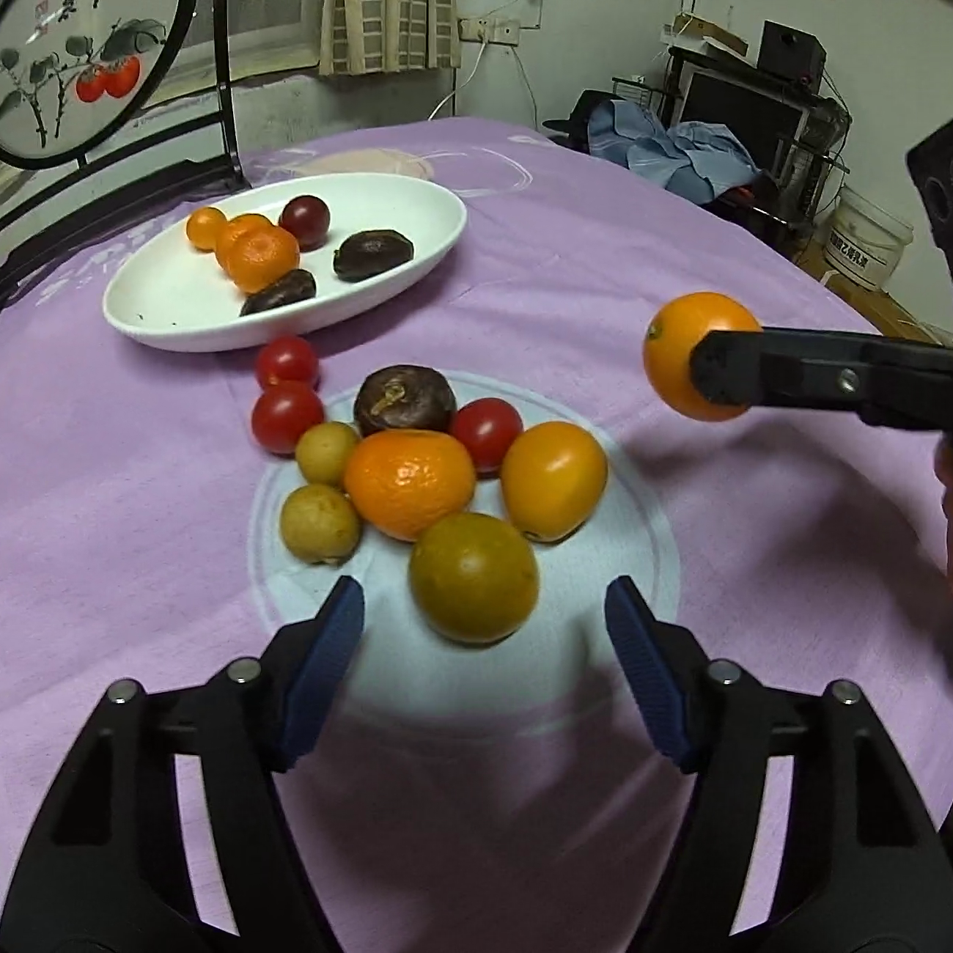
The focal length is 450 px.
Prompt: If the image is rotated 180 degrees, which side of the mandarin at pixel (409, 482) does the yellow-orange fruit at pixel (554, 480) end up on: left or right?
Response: left

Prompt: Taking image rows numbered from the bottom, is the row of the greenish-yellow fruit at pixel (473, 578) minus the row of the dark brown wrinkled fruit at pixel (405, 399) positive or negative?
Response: negative

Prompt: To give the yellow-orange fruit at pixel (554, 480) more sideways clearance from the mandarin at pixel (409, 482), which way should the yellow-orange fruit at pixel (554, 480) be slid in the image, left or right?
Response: right

